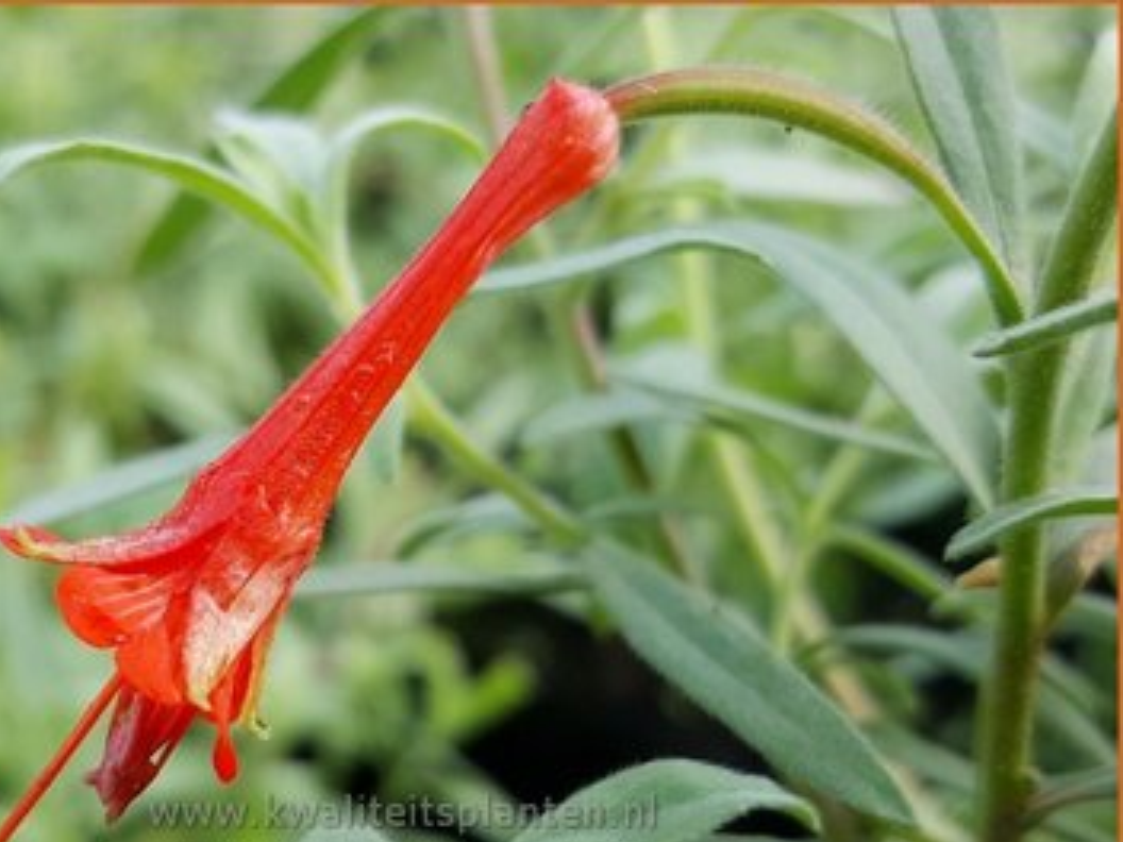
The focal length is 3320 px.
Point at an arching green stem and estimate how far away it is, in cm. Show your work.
Position in the image: (827, 125)
Endpoints: (630, 81), (1022, 304)
Span in the image = √((1022 - 630)² + (304 - 81)²) = 451 px
True span ≈ 2.0 cm
Distance from the camera = focal length × true span / span in the image = 3320 × 2.0 / 451 = 14.7 cm
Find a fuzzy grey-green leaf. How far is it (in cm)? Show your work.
Position in the image: (741, 680)
Endpoints: (585, 550), (907, 821)
Span in the image = √((907 - 585)² + (821 - 550)²) = 421 px
True span ≈ 2.0 cm
Distance from the camera = focal length × true span / span in the image = 3320 × 2.0 / 421 = 15.8 cm
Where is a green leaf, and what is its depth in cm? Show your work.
Position in the image: (850, 310)
Endpoints: (492, 272), (990, 406)
Span in the image = √((990 - 492)² + (406 - 272)²) = 516 px
True span ≈ 2.6 cm
Distance from the camera = focal length × true span / span in the image = 3320 × 2.6 / 516 = 16.7 cm
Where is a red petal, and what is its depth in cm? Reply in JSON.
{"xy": [110, 546], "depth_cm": 14.4}
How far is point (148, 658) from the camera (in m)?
0.14
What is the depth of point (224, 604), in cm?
14.3
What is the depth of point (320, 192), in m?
0.18
